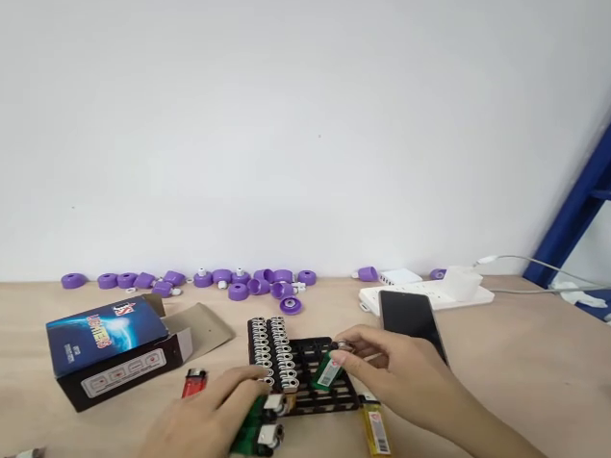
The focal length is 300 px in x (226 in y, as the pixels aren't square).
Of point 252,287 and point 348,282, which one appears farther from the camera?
point 348,282

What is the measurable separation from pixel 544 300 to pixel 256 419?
2.062 ft

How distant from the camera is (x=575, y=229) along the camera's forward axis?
634mm

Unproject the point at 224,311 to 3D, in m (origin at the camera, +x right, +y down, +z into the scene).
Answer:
(-0.144, 0.189, 0.498)

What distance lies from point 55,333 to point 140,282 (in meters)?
0.218

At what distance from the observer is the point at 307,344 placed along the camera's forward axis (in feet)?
1.415

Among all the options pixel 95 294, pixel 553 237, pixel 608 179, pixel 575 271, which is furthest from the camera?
pixel 575 271

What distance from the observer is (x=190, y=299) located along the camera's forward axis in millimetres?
524

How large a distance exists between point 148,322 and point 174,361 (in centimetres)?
7.7

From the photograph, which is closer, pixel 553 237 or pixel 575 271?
pixel 553 237

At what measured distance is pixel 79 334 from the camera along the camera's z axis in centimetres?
32.7

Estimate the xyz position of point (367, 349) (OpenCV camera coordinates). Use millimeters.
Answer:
(61, 165, 317)

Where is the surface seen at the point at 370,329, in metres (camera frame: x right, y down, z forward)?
(0.059, 0.126, 0.290)

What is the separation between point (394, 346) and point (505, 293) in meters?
0.480

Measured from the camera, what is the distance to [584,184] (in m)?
0.598

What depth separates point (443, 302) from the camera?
55.1cm

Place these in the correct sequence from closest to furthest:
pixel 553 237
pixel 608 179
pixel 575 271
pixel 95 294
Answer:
pixel 95 294 < pixel 608 179 < pixel 553 237 < pixel 575 271

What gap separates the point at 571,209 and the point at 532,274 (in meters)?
0.204

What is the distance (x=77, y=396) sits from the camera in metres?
0.294

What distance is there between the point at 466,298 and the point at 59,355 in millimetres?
604

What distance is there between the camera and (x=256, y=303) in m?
0.531

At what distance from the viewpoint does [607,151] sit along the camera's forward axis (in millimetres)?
567
